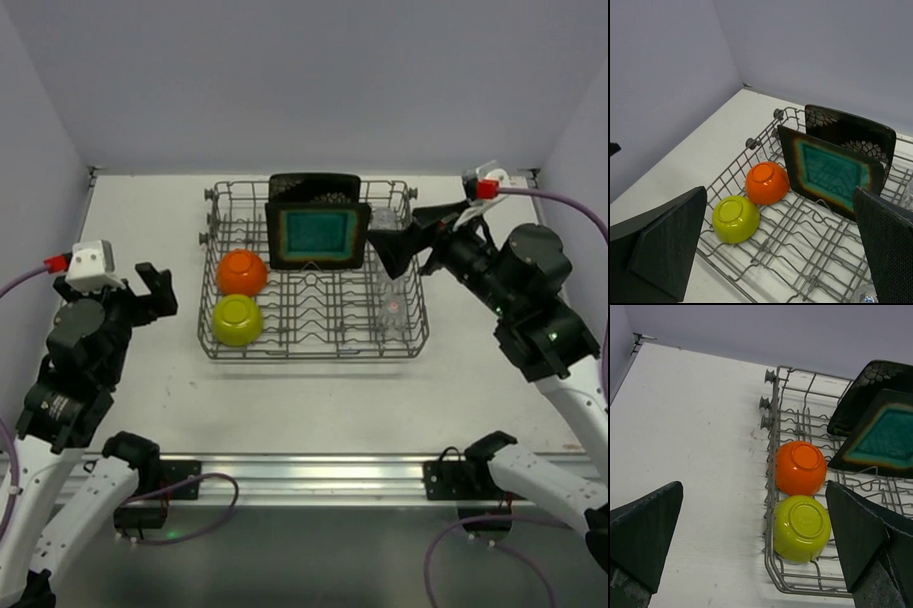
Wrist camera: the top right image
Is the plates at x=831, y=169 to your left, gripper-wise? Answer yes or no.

No

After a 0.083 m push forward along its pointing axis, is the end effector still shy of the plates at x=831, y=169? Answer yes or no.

Yes

